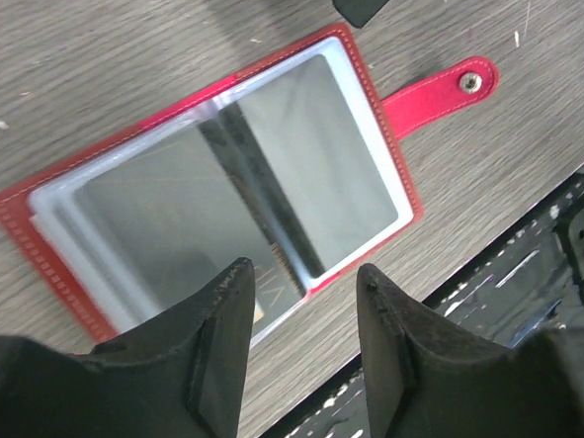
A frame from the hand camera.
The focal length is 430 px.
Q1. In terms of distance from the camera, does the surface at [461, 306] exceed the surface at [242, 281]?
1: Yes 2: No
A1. 1

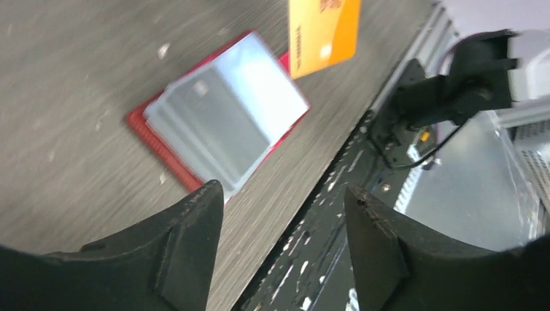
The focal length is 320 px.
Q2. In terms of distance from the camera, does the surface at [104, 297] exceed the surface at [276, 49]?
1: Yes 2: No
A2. 2

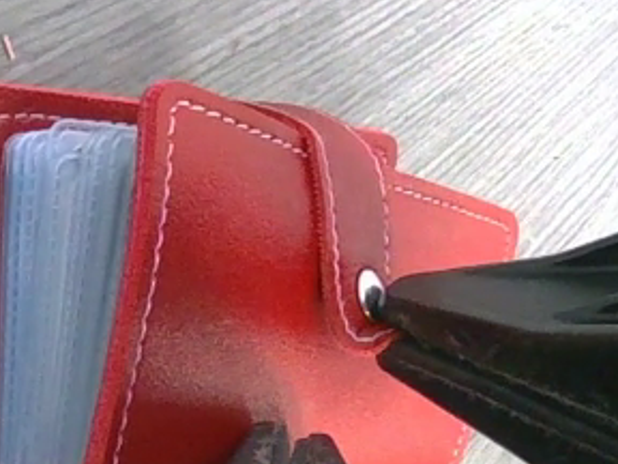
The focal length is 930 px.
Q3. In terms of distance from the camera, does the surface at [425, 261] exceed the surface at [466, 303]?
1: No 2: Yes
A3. 2

